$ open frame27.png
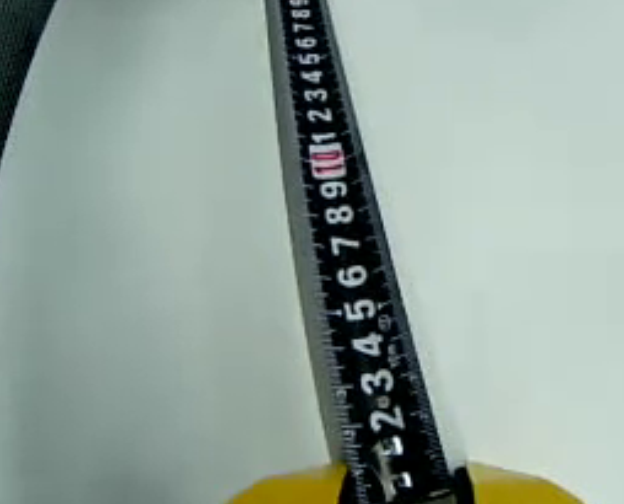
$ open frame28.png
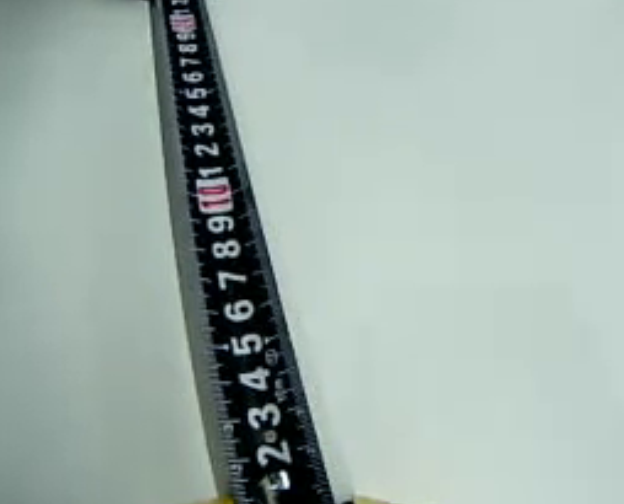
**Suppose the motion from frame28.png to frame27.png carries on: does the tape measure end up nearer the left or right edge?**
right

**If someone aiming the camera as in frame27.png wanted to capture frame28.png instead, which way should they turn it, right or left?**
right

